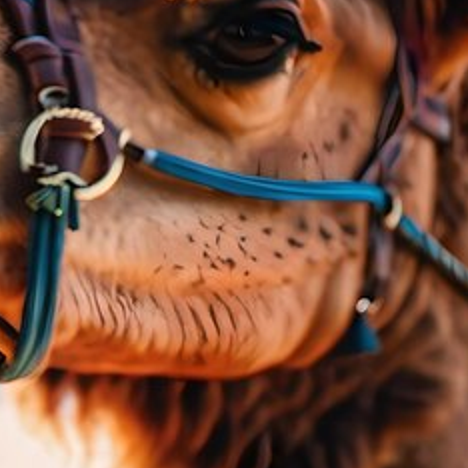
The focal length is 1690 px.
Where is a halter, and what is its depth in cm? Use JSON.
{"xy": [101, 145], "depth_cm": 84.7}
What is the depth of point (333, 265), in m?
0.939
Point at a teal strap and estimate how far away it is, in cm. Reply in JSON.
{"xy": [329, 193], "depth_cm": 92.3}
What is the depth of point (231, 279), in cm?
89.0
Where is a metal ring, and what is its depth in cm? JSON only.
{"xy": [43, 121], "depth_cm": 82.0}
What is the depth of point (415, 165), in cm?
98.9
